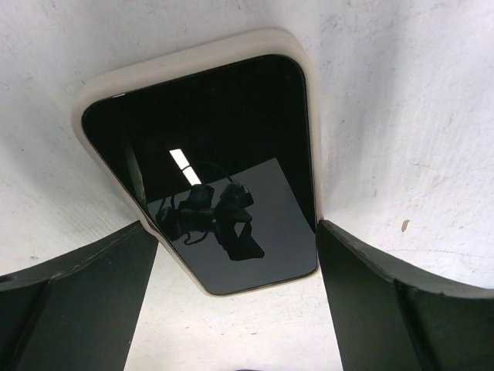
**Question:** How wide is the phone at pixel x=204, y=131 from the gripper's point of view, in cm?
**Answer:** 7.8 cm.

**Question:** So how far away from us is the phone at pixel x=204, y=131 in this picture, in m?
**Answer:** 0.102 m.

